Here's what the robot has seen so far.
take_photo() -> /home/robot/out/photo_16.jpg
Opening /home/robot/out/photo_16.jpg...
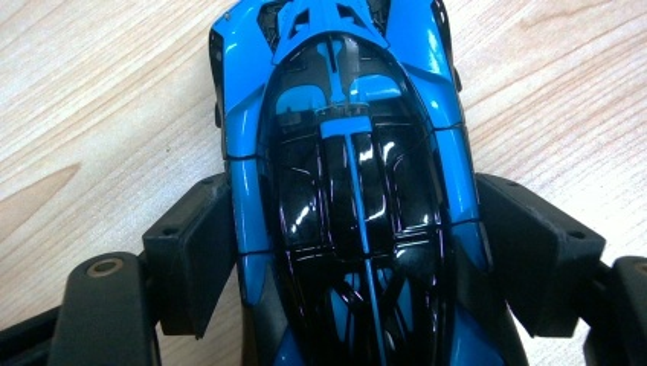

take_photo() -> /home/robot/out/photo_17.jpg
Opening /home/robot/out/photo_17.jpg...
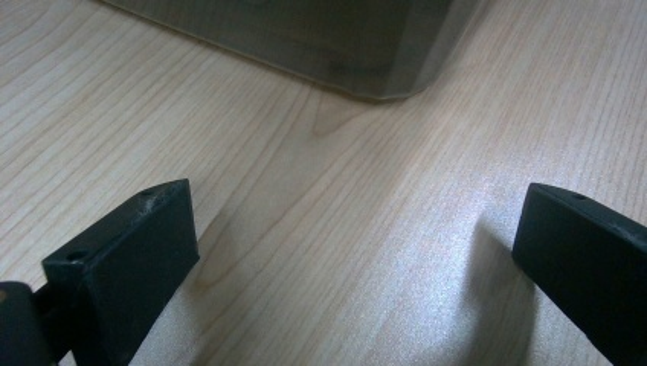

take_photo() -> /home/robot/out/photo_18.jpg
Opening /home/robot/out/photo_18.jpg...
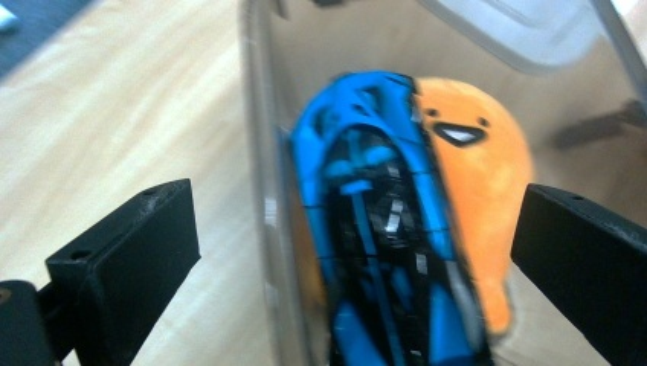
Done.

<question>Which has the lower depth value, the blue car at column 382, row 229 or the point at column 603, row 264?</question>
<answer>the point at column 603, row 264</answer>
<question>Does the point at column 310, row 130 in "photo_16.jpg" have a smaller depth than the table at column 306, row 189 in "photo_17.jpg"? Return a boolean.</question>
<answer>true</answer>
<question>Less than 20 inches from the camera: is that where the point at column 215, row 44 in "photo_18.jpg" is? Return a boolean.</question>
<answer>true</answer>
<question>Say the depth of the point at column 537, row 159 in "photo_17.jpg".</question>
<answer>4.4 inches</answer>
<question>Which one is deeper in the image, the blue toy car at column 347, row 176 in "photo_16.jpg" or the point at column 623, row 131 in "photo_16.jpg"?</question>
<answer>the point at column 623, row 131 in "photo_16.jpg"</answer>
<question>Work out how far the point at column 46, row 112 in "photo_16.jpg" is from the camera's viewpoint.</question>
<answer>4.6 inches</answer>
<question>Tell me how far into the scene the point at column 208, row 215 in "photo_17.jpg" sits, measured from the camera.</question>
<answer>4.0 inches</answer>
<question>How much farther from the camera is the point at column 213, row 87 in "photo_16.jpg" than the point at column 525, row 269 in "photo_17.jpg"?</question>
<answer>1.0 inches</answer>
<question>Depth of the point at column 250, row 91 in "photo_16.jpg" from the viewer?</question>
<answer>3.1 inches</answer>
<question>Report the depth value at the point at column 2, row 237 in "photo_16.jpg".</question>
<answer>4.4 inches</answer>
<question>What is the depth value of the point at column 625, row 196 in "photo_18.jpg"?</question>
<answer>9.8 inches</answer>
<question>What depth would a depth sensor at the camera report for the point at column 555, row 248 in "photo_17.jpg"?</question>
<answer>2.9 inches</answer>
